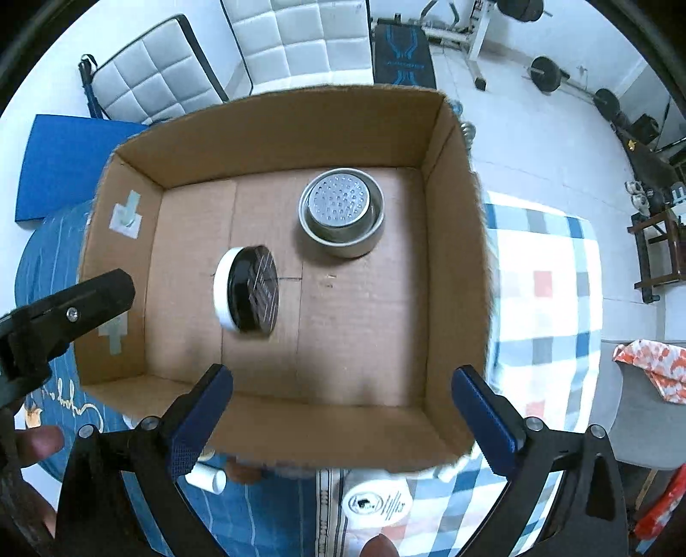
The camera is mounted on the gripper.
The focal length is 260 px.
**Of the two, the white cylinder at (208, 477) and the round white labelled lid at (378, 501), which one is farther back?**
The white cylinder.

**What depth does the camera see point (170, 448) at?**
5.4cm.

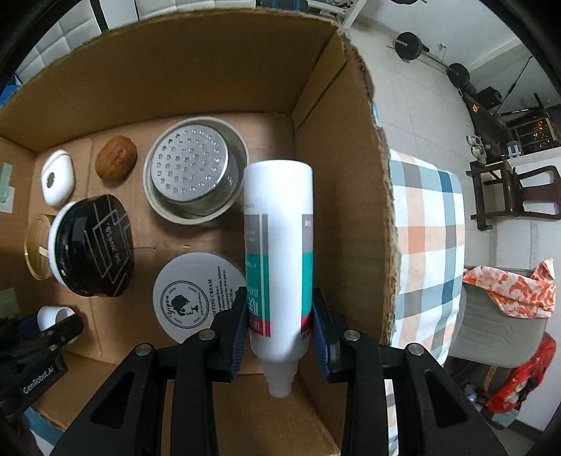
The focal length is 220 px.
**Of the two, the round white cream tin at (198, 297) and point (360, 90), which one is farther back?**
The round white cream tin at (198, 297).

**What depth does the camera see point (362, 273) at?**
9.4cm.

